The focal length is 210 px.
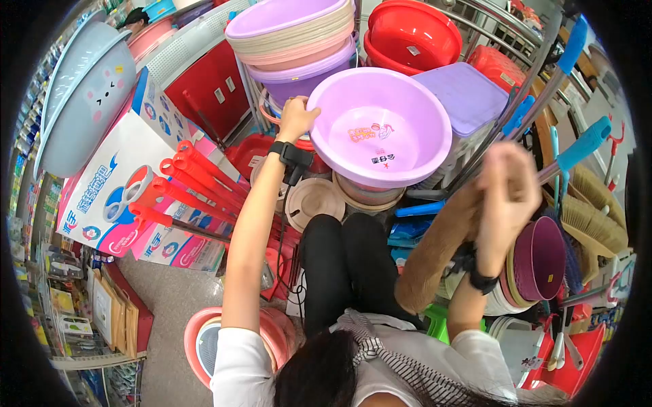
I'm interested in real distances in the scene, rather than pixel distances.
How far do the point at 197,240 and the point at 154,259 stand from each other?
0.201 meters

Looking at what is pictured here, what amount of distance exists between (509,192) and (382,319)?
43.5cm

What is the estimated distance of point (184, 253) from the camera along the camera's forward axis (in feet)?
2.115

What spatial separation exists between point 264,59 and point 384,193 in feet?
1.725

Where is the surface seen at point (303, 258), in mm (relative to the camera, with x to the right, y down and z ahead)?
(-60, 163, 568)

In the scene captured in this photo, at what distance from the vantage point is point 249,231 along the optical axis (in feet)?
0.955

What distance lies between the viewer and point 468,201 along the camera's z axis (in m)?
0.188

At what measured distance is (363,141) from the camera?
512 millimetres

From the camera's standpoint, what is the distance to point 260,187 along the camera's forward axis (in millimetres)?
310

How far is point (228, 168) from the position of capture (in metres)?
0.641

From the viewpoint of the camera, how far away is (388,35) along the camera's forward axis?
19.84 inches

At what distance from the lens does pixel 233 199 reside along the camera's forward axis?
1.503 feet

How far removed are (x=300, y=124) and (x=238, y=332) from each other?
329 millimetres

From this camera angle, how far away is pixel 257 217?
30.1cm

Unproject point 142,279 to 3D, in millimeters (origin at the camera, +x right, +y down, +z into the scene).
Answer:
(-1187, 514, 889)

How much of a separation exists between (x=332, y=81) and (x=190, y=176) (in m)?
0.376

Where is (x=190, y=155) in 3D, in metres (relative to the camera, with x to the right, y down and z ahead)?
(-0.235, -0.080, 0.305)
